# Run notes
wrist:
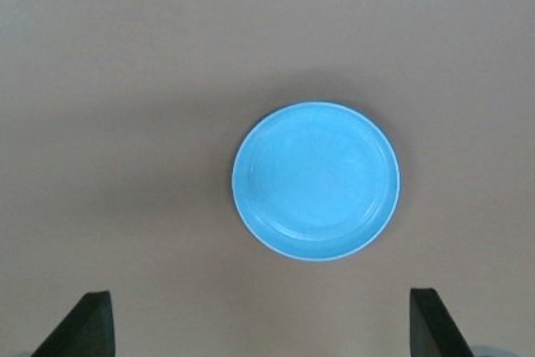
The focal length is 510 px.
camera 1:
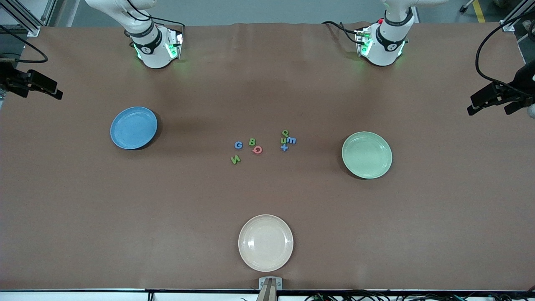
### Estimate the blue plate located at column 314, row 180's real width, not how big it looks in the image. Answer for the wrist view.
0.199m.

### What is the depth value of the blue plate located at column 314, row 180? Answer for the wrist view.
0.616m.

